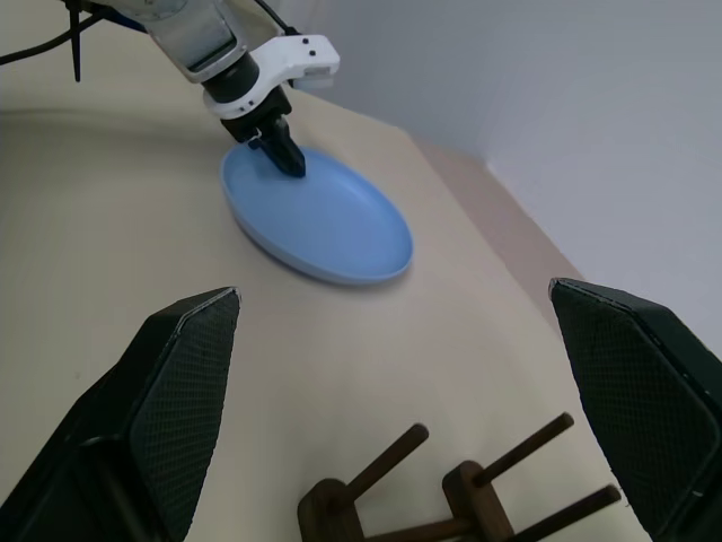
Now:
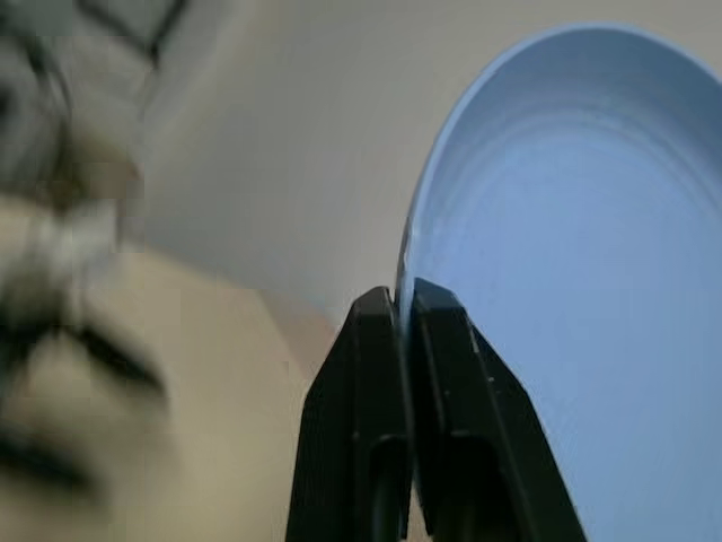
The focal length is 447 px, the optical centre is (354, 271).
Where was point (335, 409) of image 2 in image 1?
on the gripper
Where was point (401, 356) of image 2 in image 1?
on the gripper
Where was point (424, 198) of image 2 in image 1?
moved
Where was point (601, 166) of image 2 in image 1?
out of view
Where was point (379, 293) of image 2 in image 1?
on the gripper
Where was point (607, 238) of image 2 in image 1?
out of view
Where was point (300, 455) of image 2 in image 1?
on the gripper
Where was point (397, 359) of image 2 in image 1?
on the gripper
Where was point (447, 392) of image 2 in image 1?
on the gripper
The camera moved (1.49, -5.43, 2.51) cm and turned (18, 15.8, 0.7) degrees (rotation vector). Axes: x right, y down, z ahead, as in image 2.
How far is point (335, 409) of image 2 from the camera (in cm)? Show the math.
Match in image 1: it moves with the camera, so can't triangulate
Depth by eye ≈ 6.5 cm
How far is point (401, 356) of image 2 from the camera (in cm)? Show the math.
Match in image 1: it moves with the camera, so can't triangulate
Depth by eye ≈ 6.8 cm
